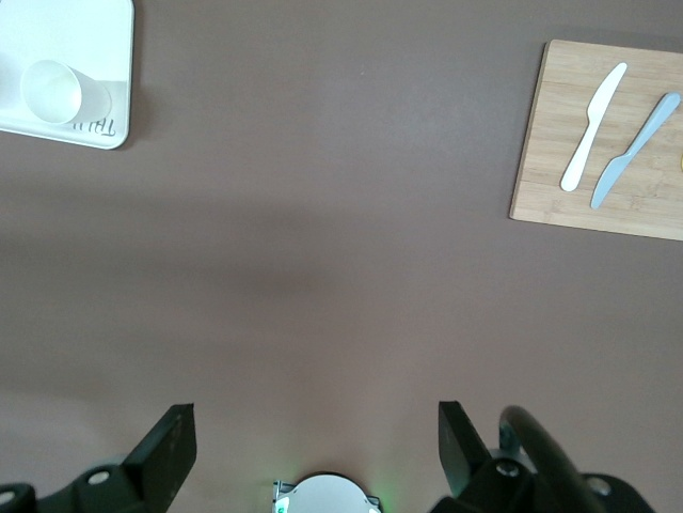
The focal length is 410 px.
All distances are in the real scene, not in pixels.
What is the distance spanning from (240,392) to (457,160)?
1.657ft

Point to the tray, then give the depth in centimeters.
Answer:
(112, 64), 57.0 centimeters

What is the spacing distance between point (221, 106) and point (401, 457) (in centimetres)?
63.5

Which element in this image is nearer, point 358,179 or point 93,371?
point 358,179

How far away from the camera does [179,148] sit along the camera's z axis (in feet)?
1.962

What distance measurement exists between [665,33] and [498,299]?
1.358ft

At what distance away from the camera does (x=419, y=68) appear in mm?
562

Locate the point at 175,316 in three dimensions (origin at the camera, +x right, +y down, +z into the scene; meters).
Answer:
(-0.271, 0.094, 0.662)

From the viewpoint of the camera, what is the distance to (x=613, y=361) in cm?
65.2

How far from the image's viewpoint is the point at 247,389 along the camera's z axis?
0.689m

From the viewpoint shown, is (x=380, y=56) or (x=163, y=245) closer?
(x=380, y=56)

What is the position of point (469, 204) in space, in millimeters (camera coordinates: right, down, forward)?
(183, -78, 602)

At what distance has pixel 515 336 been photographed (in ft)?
2.125

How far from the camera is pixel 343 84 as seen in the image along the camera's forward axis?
57.0cm

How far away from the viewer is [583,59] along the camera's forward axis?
543 millimetres

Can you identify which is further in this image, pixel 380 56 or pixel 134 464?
pixel 380 56

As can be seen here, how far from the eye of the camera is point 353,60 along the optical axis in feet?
1.844

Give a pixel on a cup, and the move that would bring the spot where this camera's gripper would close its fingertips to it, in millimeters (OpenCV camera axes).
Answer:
[53,90], offset (-377, -284, 383)

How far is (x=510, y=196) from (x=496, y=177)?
0.034 m
